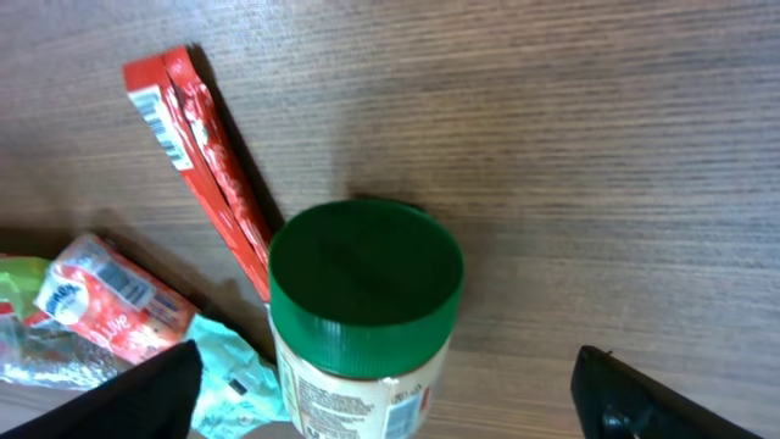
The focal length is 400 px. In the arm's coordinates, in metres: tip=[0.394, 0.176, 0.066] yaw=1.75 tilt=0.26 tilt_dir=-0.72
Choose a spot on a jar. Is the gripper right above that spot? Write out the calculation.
Jar: pixel (367, 260)
Where the gripper would land: (412, 258)
Error right in the image ≈ -0.014 m
Error up in the image ≈ -0.001 m
Image right, in the arm's axes = (cos(yaw), sin(yaw)) = (cos(1.75), sin(1.75)) = (-0.178, 0.984)
Image up, in the arm's axes = (-sin(yaw), cos(yaw)) = (-0.984, -0.178)
Move = error right × image right + error up × image up = -0.014 × (-0.178, 0.984) + (-0.001) × (-0.984, -0.178) = (0.003, -0.014) m
Goal = tip + move = (0.394, 0.176) + (0.003, -0.014) = (0.397, 0.162) m
Length of the move = √(0.003² + (-0.014)²) = 0.014 m
Lined up (within 0.02 m)? 0.014 < 0.02, so yes
